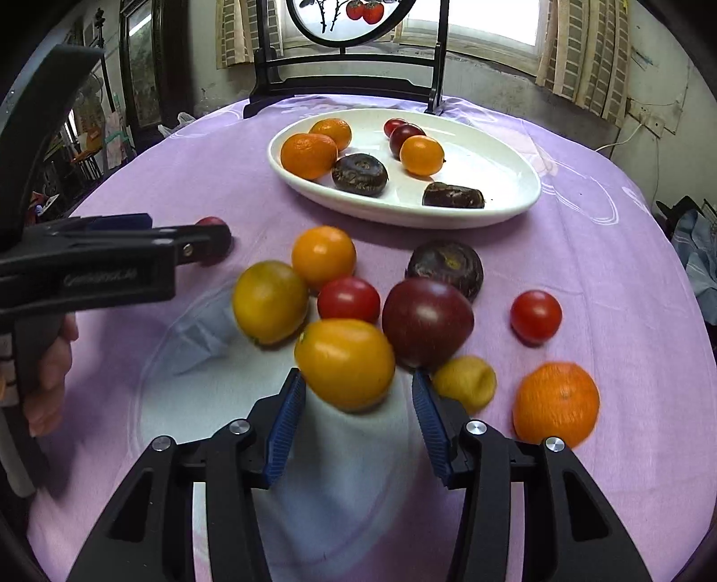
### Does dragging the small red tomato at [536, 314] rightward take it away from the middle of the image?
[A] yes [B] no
A

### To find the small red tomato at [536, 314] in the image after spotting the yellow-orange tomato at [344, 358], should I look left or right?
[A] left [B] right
B

